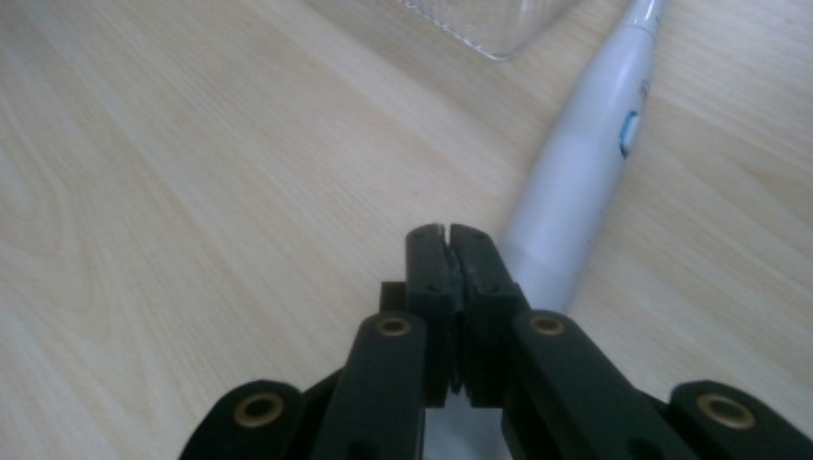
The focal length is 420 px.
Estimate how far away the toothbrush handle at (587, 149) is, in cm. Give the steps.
Real size ≈ 2.5 cm
Opposite edges: (551, 135), (624, 164)
Apparent size = √((624 − 551)² + (164 − 135)²) = 79 px
Depth = focal length × real size ÷ apparent size = 420 × 2.5 ÷ 79 = 13.3 cm
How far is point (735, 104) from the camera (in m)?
0.146
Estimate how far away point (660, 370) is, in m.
0.117
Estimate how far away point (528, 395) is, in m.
0.066
